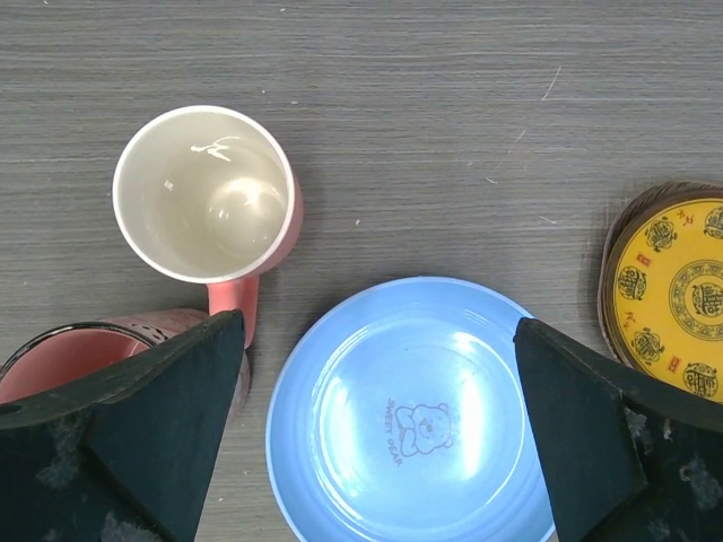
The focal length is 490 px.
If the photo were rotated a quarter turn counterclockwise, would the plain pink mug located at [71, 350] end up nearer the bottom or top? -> bottom
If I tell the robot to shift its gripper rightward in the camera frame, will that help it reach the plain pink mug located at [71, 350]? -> no
